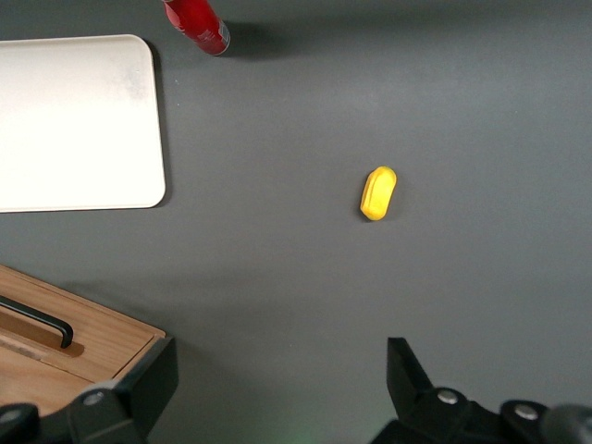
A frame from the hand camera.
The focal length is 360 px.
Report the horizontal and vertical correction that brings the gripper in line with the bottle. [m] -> 0.120 metres left, 0.264 metres up
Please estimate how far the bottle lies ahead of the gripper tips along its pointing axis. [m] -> Around 0.308 metres
